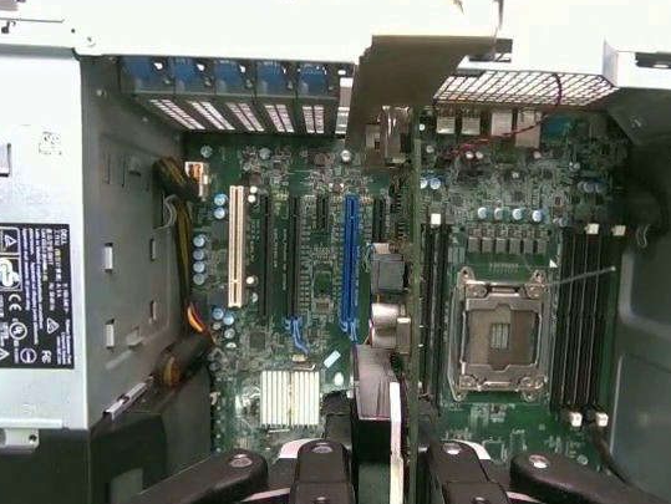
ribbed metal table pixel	ribbed metal table not visible
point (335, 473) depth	9.5 centimeters
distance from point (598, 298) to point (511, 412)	11.0 centimeters
